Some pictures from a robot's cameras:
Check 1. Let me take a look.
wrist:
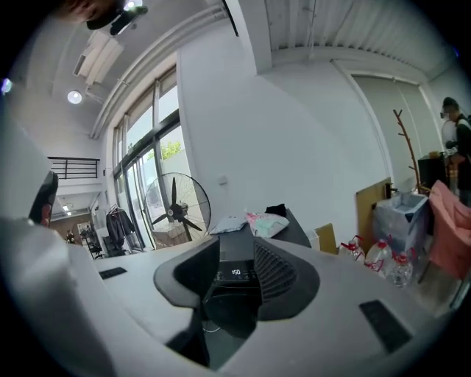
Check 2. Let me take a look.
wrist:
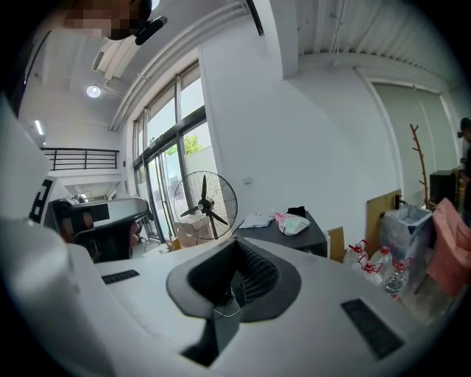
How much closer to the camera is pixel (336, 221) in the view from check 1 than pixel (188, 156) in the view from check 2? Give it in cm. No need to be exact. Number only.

136

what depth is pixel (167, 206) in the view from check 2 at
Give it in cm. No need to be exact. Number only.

287

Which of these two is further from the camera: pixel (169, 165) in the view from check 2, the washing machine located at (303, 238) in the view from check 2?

pixel (169, 165) in the view from check 2

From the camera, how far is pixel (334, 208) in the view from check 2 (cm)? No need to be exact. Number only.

114

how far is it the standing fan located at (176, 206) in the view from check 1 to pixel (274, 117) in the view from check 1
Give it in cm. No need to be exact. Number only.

155

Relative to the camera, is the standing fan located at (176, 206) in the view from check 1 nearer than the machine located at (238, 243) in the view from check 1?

No

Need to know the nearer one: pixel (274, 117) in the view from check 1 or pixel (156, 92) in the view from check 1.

pixel (274, 117) in the view from check 1

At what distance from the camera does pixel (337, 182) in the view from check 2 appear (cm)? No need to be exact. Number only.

111

